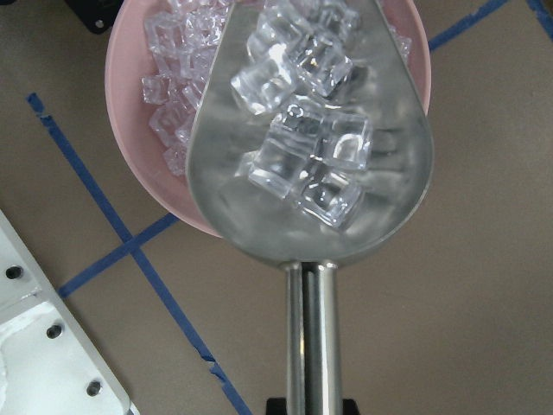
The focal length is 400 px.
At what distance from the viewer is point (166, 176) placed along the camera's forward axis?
27.9cm

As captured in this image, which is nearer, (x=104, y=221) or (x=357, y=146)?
(x=357, y=146)

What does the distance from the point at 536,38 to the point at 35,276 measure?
46.6 centimetres

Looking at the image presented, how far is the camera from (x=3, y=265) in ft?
1.118

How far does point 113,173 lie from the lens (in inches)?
13.66

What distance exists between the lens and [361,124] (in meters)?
0.150

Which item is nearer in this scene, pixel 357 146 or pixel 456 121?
pixel 357 146

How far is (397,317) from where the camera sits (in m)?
0.344

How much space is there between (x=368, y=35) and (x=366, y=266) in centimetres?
21.9

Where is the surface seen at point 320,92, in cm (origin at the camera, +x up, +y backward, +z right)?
(4.6, -16.1, 1.7)

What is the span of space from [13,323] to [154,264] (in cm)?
11.7

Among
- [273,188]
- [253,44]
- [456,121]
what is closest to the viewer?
[273,188]

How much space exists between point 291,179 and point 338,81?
0.049m

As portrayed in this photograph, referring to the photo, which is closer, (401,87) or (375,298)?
(401,87)

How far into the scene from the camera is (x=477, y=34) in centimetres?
32.9

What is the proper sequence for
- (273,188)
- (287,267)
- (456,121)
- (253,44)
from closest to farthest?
(287,267), (273,188), (253,44), (456,121)

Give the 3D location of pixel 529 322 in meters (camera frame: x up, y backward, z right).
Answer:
(-0.100, -0.339, 0.214)

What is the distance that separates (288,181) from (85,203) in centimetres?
27.0

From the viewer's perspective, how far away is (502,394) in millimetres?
344

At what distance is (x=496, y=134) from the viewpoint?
0.332m

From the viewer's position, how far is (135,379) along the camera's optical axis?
35.7 cm

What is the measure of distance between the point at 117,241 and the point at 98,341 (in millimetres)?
91

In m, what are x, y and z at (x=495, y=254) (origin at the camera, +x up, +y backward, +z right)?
(-0.041, -0.338, 0.184)
